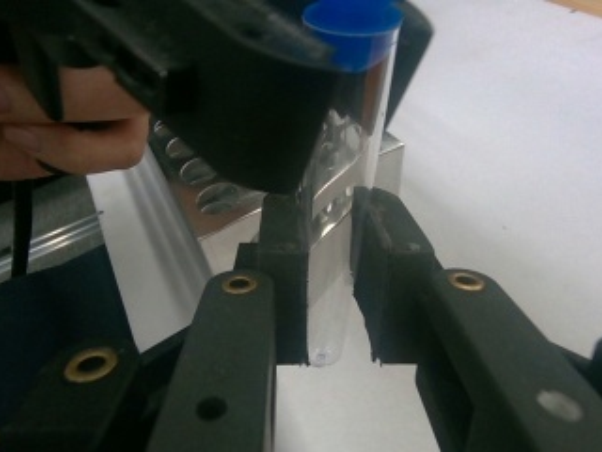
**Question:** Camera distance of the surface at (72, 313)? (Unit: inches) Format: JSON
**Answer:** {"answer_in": 11.2}

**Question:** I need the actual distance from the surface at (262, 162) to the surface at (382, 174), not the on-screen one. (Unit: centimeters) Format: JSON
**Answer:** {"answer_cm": 13.8}

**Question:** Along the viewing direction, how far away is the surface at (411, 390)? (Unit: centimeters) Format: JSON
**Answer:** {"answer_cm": 18.3}

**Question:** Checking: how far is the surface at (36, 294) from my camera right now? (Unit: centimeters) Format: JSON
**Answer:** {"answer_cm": 29.6}

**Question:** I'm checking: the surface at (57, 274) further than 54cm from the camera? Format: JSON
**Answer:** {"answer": false}

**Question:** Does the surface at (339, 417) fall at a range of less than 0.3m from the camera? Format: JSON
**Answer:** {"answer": true}

